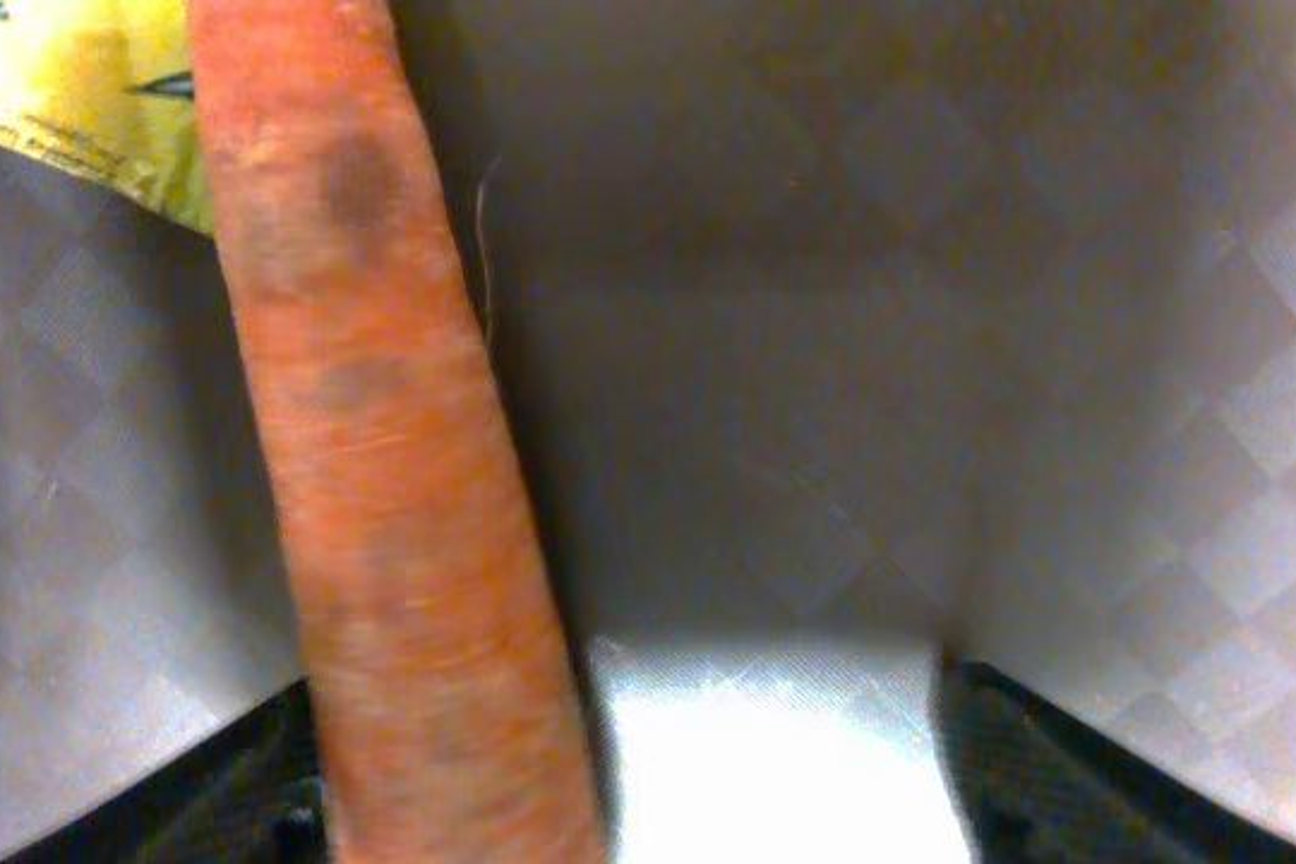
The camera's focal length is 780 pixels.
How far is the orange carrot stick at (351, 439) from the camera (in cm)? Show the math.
Physical size ~ 2.3 cm
Edge pixels: (266, 456), (500, 410)
Apparent size = sqrt((500 - 266)**2 + (456 - 410)**2) = 238 px
Distance = focal length * physical size / apparent size = 780 * 2.3 / 238 = 7.5 cm
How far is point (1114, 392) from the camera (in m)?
0.087
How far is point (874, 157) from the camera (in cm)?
8.1
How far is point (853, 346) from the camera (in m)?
0.086
